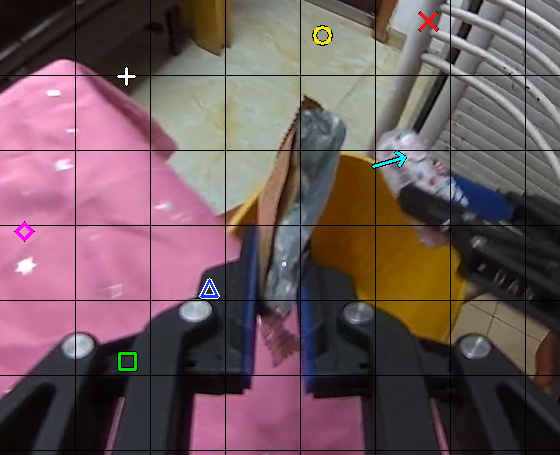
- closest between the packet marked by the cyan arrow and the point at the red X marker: the packet marked by the cyan arrow
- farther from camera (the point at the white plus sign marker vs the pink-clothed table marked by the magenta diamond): the point at the white plus sign marker
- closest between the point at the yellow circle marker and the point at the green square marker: the point at the green square marker
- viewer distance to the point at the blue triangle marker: 9.4 cm
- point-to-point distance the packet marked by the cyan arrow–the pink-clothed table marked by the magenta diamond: 23.3 cm
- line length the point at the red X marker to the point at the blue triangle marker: 43.4 cm
